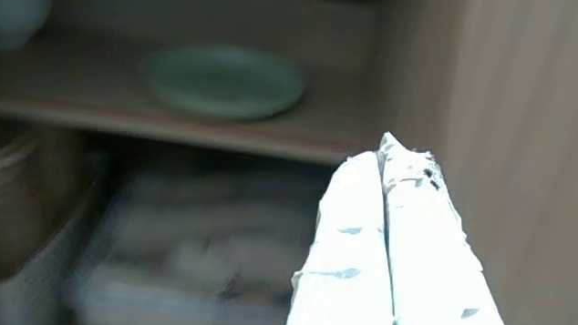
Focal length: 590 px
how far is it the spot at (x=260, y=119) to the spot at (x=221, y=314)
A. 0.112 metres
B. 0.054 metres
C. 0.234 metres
C. 0.234 metres

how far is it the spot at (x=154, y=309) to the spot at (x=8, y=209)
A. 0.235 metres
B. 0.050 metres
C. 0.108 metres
A. 0.235 metres

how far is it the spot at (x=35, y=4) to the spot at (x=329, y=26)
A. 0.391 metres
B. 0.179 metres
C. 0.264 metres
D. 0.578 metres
A. 0.391 metres

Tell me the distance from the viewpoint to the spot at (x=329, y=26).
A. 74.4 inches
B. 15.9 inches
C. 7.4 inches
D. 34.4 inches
D. 34.4 inches

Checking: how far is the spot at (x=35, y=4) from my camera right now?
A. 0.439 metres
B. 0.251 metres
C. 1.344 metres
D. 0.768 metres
D. 0.768 metres

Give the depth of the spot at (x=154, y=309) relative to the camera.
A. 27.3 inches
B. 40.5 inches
A. 27.3 inches

